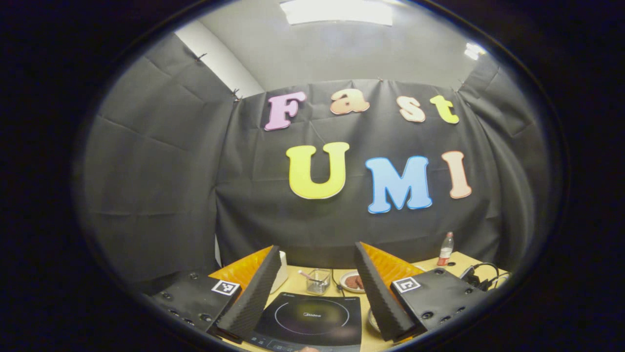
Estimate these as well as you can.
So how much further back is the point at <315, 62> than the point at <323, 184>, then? 106.9 cm
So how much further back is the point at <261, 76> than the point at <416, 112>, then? 139.0 cm
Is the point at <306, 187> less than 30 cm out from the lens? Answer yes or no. no
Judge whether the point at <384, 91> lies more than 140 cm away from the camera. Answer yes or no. no
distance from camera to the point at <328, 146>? 86.8 cm
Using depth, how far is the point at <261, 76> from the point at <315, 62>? 104.6 cm
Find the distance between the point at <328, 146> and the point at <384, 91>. 67.9 cm
